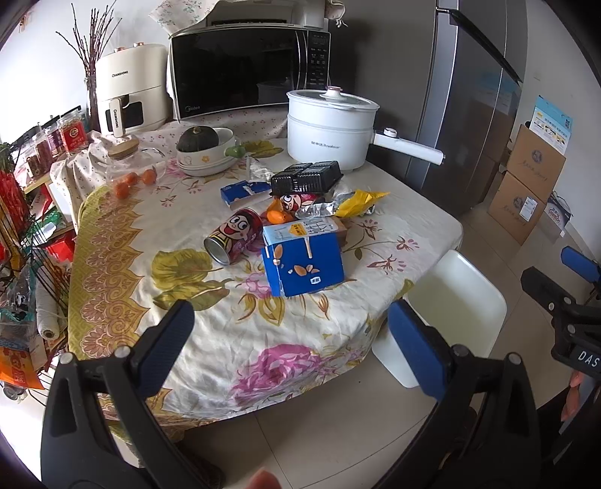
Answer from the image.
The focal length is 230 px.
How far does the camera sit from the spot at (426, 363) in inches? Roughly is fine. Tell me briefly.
About 3 inches from the camera.
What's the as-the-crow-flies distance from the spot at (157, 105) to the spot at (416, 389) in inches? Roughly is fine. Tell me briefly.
Somewhere around 42 inches.
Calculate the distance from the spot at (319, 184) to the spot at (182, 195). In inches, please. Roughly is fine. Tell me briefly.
Roughly 12 inches in a straight line.
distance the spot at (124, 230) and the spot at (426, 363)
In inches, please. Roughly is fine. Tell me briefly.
Straight line: 20 inches.
